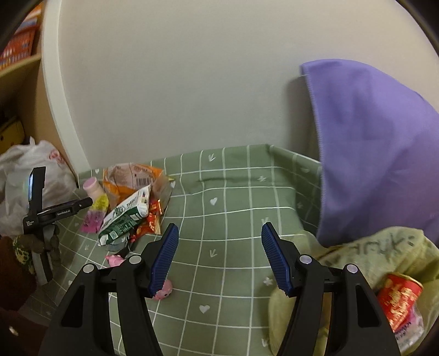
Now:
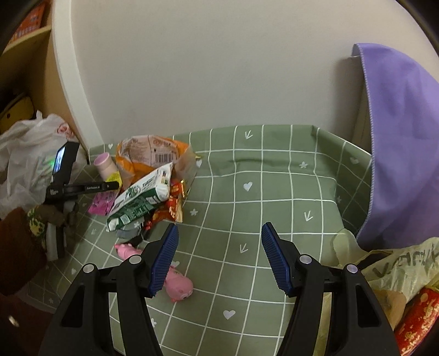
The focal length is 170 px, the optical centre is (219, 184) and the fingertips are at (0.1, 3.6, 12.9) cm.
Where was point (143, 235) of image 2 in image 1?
[129, 247]
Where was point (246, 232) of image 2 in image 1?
[214, 239]
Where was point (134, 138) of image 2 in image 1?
[118, 165]
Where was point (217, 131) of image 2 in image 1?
[186, 156]
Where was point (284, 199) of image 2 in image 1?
[244, 209]
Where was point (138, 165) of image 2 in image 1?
[122, 188]
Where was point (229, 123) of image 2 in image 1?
[195, 149]
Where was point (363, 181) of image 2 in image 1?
[317, 187]
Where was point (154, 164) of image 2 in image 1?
[135, 187]
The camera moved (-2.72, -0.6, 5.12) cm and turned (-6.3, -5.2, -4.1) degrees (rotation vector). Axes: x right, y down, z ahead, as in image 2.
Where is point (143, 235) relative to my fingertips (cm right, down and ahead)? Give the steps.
Match in image 1: (129, 247)
Lens distortion: too large to triangulate
Depth by eye ~ 25.6 cm
Right of the camera ~ -12.7 cm
Down from the camera ~ 8.5 cm
From the fingertips = (right, down, depth) - fingertips = (-12.7, 8.5, 25.6) - (0.1, 3.6, 12.9) = (-12.8, 4.9, 12.7) cm
Between the fingers? no
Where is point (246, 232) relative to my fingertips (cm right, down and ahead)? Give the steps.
Match in image 1: (214, 239)
Lens distortion: small
With the camera's turn undone = (214, 239) rotated by (6.3, 5.2, 4.1) degrees = (226, 219)
Disparity in x = 226 - 246 = -20 px
Pixels from centre = 226 - 219 = 7 px
Depth = (focal length * move right - pixels from centre * move ahead) / disparity = (170 * (-2.72) - 7 * 5.12) / (-20) = (-462.4 - 35.84) / (-20) = -498.24 / (-20) = 24.9 cm
Right of the camera ~ 4.1 cm
Down from the camera ~ 7.2 cm
From the fingertips = (right, down, depth) - fingertips = (4.1, 7.2, 24.9) - (0.1, 3.6, 12.9) = (4.0, 3.6, 12.0) cm
Between the fingers? no
